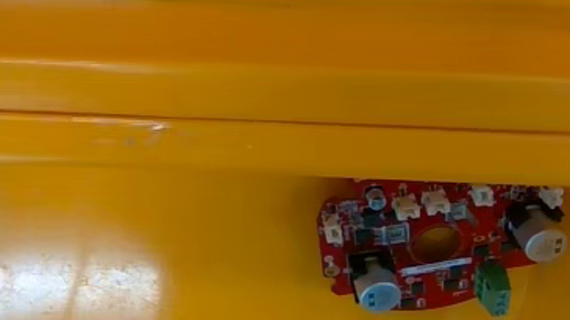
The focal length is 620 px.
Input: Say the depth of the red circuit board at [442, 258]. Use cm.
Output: Roughly 24.3 centimetres from the viewpoint.
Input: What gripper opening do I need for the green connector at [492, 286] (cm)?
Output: It measures about 1.4 centimetres.
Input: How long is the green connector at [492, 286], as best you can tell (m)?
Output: close to 0.021 metres
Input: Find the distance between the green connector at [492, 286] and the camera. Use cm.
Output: About 23.6 centimetres from the camera.
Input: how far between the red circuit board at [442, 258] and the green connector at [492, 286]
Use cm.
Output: About 2.0 centimetres.
